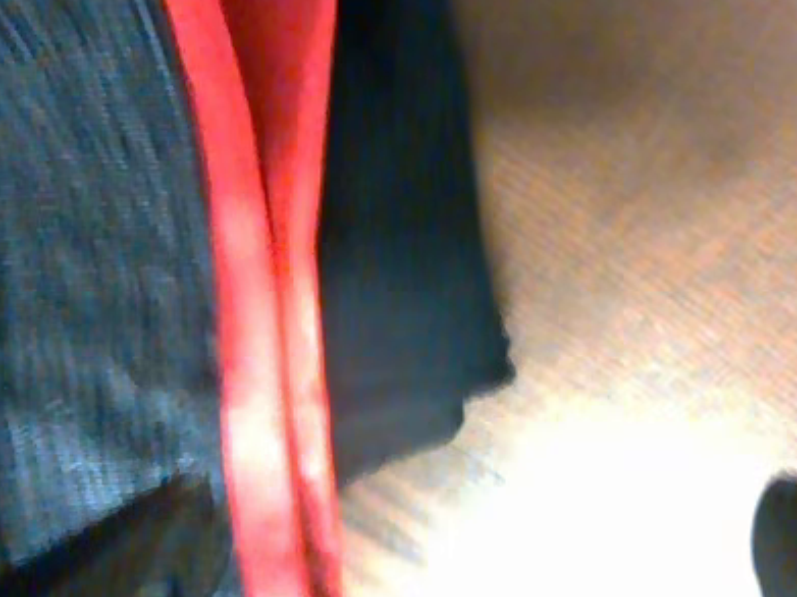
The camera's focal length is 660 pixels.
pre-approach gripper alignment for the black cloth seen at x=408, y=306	Left: 0.6 inches, up: 0.2 inches
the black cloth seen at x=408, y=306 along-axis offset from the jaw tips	1.9 inches
